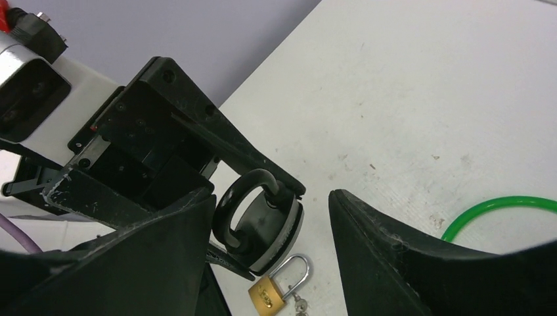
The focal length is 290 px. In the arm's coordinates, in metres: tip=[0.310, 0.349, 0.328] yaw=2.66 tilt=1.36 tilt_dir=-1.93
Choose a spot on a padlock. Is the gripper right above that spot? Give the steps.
Padlock: at (267, 296)
Going straight down, the gripper lands at: (387, 258)
Offset right in the picture ≈ -0.188 m
Offset up in the picture ≈ -0.048 m
Picture right, in the arm's axes = (cos(yaw), sin(yaw)) = (cos(2.66), sin(2.66)) = (-0.886, 0.463)
Picture up, in the arm's axes = (-sin(yaw), cos(yaw)) = (-0.463, -0.886)
Move = offset right * picture right + offset up * picture up = -0.188 * (-0.886, 0.463) + (-0.048) * (-0.463, -0.886) = (0.189, -0.045) m
Goal = tip + move = (0.310, 0.349) + (0.189, -0.045) = (0.499, 0.304) m
Distance to move = sqrt(0.189^2 + (-0.045)^2) = 0.194 m
Lined up (within 0.02 m)? 0.194 >= 0.02, so no
